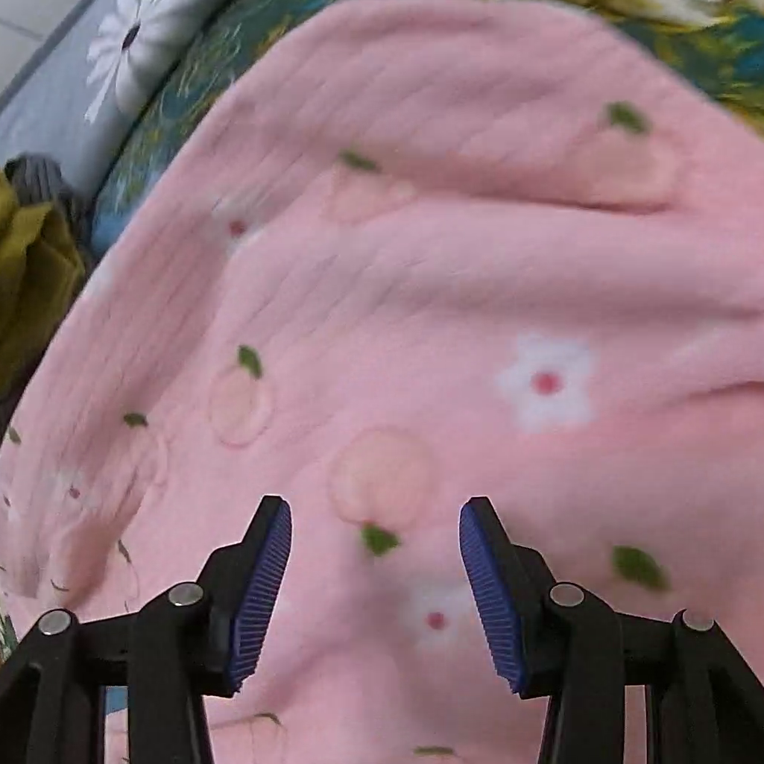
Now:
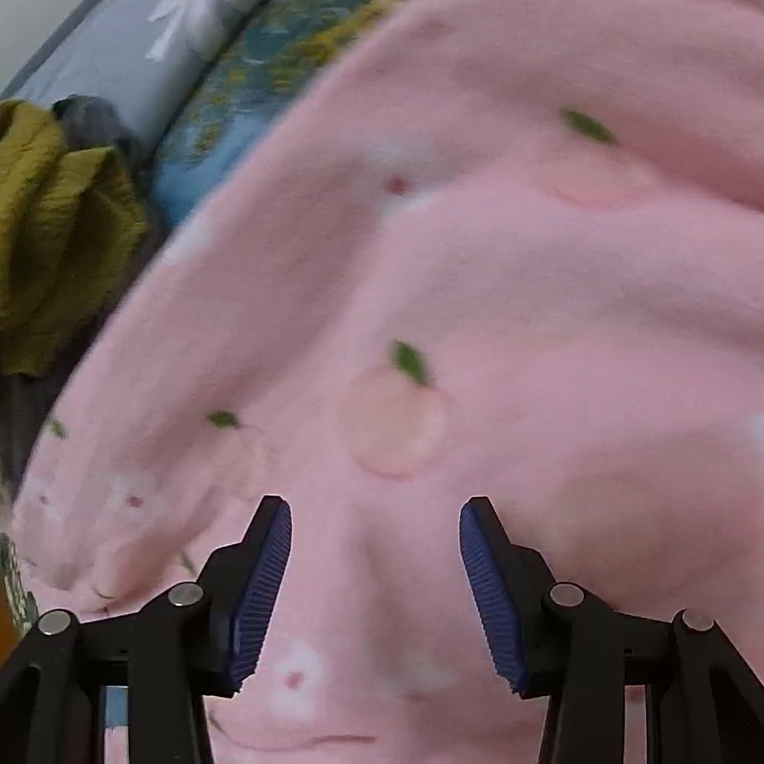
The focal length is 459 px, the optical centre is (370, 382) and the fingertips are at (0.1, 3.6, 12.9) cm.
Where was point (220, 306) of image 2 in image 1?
[123, 329]
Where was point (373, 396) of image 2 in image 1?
[226, 389]
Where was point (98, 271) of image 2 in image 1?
[47, 309]
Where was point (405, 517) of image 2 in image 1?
[248, 478]
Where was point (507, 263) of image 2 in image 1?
[308, 275]
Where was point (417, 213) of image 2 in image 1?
[251, 245]
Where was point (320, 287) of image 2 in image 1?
[190, 309]
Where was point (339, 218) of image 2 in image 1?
[199, 255]
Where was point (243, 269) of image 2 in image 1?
[138, 299]
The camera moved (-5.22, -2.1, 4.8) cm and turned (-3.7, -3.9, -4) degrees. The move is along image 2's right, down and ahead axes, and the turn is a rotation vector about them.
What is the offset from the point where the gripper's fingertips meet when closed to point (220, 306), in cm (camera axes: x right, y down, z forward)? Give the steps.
In image 1: (123, 329)
Lens distortion: too large to triangulate
Depth by eye ≈ 17.0 cm
Right of the camera ≈ -5.8 cm
Down from the camera ≈ -3.0 cm
Offset = (right, down, depth) - fingertips = (-5.8, -3.0, 17.0) - (0.1, 3.6, 12.9) = (-5.9, -6.6, 4.1) cm
Is that point where the fingertips would close? no
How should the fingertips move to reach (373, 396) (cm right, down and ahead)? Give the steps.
In image 1: (226, 389)
Lens distortion: small
Corrected for the turn = (226, 389) rotated by (3.7, 3.9, 4) degrees = (260, 351)
Disparity in x = 260 - 373 = -113 px
Pixels from centre = 260 - 370 = -110 px
Depth = (focal length · move right - pixels from centre · move ahead) / disparity = (459 · (-5.22) - (-110) · 4.8) / (-113) = (-2395.98 - (-528)) / (-113) = -1867.98 / (-113) = 16.5 cm
Right of the camera = (x - centre x) · depth / focal length = (373 - 370) · 16.5 / 459 = 0.1 cm
Down from the camera = (y - centre y) · depth / focal length = (396 - 382) · 16.5 / 459 = 0.5 cm
Offset = (right, down, depth) - fingertips = (0.1, 0.5, 16.5) - (0.1, 3.6, 12.9) = (0.0, -3.1, 3.6) cm
Is that point where the fingertips would close? no
